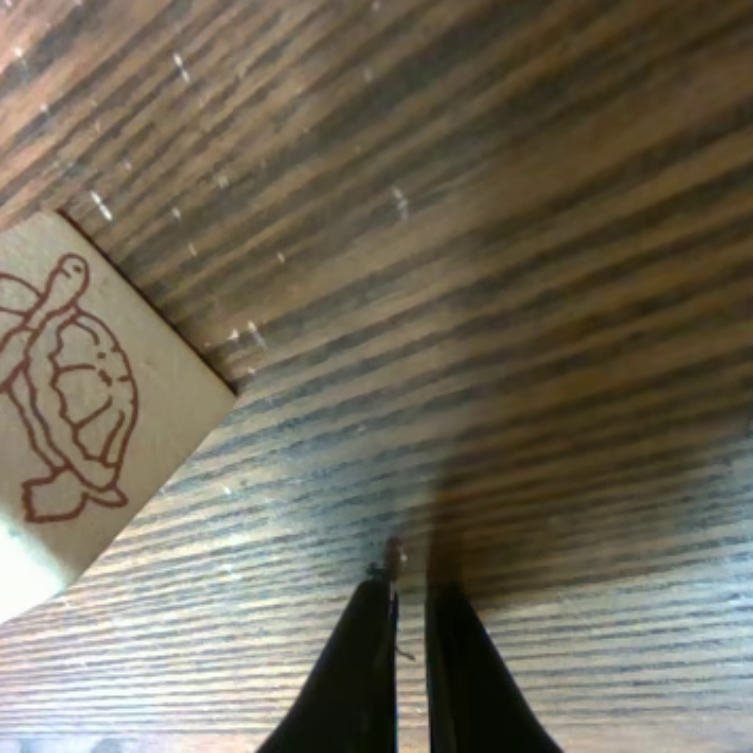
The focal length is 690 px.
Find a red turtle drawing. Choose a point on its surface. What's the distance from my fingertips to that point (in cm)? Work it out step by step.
Where the fingertips would meet: pixel (429, 620), depth ≈ 9.5 cm
Red turtle drawing: pixel (83, 393), depth ≈ 7.2 cm
Forward = object depth − fingertip depth = 7.2 − 9.5 = -2.3 cm
Right of the fingertips ≈ -3.6 cm
Down from the fingertips ≈ -3.2 cm
Straight-line distance = √(forward² + right² + down²) = √((-2.3)² + (-3.6)² + (-3.2)²) = 5.3 cm
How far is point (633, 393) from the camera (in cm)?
6.8
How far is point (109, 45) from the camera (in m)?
0.065
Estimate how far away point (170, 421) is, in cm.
7.9
